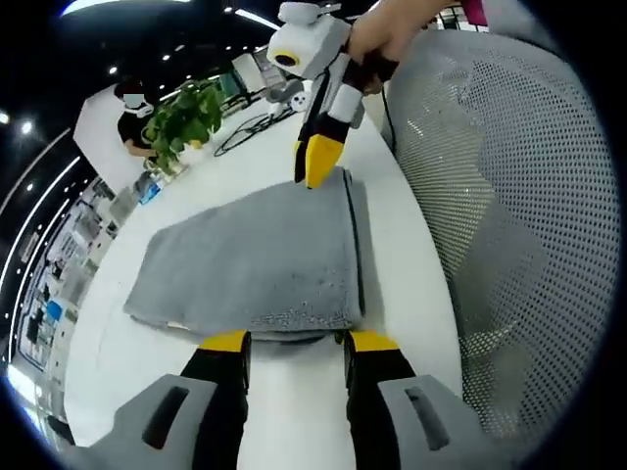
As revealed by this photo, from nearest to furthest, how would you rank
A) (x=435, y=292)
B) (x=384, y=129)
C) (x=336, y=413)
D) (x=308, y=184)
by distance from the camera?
(x=336, y=413) → (x=435, y=292) → (x=308, y=184) → (x=384, y=129)

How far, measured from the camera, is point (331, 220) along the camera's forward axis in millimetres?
174

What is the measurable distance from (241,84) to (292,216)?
1.868m

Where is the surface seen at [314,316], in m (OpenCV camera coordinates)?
(0.006, 0.050, 0.127)

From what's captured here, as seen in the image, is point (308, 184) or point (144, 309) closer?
point (308, 184)

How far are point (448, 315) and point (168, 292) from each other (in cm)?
27.6

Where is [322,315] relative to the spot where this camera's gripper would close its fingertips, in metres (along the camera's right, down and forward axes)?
(0.014, -0.001, 0.002)

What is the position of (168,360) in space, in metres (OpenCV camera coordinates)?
(-0.151, 0.134, 0.161)

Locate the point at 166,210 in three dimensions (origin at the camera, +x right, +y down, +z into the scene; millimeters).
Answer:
(-384, -79, 476)

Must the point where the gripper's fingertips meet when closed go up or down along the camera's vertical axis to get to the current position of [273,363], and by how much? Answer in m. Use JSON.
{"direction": "down", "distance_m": 0.040}

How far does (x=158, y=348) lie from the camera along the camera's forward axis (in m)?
0.177

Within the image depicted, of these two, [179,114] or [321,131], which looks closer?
[321,131]

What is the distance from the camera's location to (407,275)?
5.33 inches

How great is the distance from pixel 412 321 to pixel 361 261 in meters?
0.062

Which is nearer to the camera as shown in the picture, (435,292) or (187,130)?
(435,292)

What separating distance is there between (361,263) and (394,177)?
0.112 meters

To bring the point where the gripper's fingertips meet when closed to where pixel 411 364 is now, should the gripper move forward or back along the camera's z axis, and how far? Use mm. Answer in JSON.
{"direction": "back", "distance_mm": 28}

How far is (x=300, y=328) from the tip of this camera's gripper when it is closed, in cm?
0.7

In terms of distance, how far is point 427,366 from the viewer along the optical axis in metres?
0.090

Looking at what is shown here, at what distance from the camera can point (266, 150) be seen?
0.409 metres

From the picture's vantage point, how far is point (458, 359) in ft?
0.273

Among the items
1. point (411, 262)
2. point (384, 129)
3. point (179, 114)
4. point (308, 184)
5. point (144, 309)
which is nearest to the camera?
point (411, 262)

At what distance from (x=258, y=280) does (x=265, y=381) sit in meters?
0.081

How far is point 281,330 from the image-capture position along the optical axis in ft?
0.419

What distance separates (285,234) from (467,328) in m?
0.164

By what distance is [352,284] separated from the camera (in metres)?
0.133

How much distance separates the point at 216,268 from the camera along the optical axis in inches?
7.62
